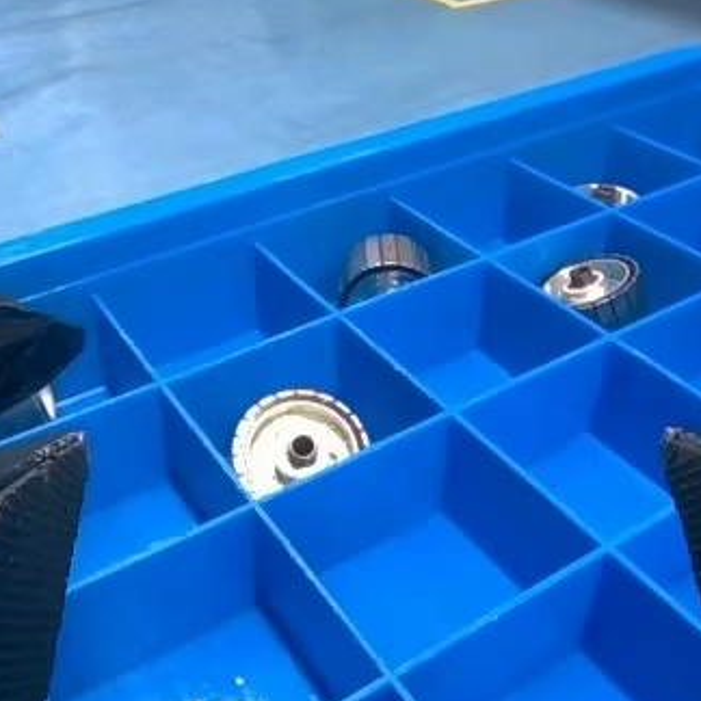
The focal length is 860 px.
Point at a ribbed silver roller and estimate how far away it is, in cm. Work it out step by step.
Pixel: (388, 260)
Endpoints: (344, 277), (423, 247)
Span in pixels = sqrt((423 - 344)^2 + (277 - 247)^2) = 85 px
Actual span: about 2.8 cm
Depth = focal length * actual span / span in pixels = 860 * 2.8 / 85 = 28.3 cm
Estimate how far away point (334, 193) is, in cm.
29.0
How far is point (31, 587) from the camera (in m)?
0.084
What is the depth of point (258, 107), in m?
0.528
